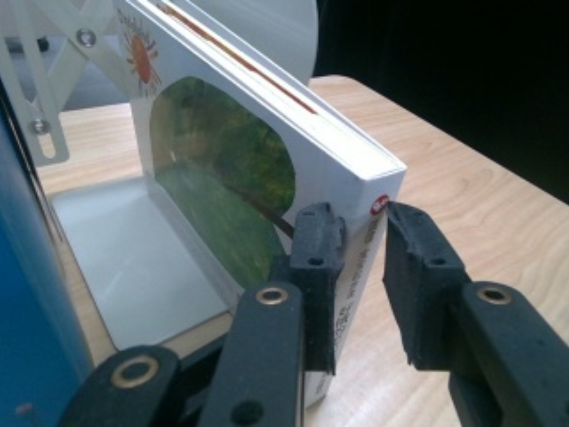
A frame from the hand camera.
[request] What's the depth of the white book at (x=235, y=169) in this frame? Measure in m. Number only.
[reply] 0.150
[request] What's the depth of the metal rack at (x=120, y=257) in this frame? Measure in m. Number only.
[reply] 0.230
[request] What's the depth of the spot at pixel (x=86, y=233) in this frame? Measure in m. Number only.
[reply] 0.241
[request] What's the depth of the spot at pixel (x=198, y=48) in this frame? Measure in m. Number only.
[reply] 0.144
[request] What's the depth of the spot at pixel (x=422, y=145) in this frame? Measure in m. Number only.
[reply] 0.389
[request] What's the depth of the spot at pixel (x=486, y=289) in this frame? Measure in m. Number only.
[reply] 0.068
